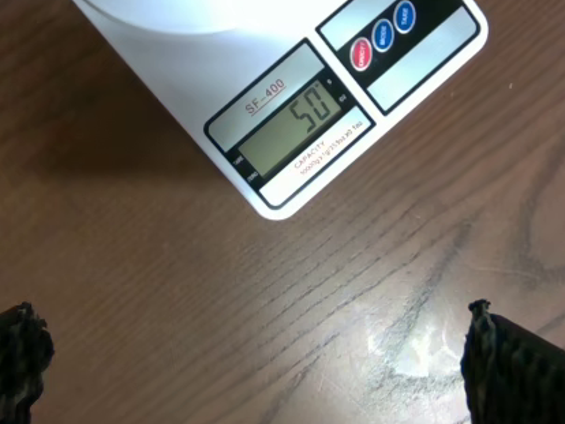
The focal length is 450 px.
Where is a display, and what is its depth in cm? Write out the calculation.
Location: (300, 120)
Edges: (251, 162), (330, 95)
Size in the image = √((330 - 251)² + (162 - 95)²) = 104 px
True size ≈ 5.1 cm
Distance = focal length × true size / size in the image = 450 × 5.1 / 104 = 22.1 cm
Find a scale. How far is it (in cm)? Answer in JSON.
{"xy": [291, 37], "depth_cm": 21.4}
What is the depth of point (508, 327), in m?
0.086
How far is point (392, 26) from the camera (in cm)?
21.8
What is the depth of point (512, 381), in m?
0.082
